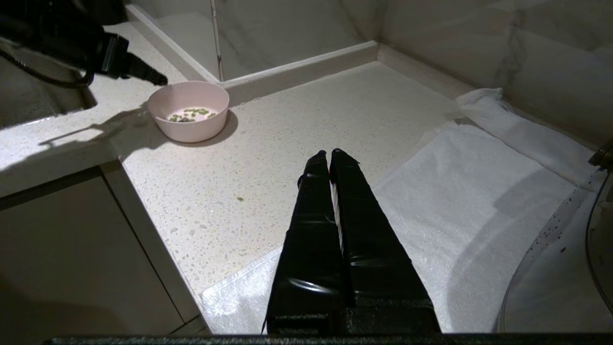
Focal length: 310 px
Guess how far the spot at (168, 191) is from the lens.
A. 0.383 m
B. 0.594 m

A

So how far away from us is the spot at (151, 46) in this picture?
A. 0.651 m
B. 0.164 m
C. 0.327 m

A

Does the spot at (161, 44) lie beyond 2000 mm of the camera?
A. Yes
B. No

B

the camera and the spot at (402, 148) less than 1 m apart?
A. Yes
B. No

A

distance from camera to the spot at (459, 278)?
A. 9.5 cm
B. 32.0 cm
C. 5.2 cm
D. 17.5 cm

B

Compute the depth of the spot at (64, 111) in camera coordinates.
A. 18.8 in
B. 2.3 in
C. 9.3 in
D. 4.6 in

A

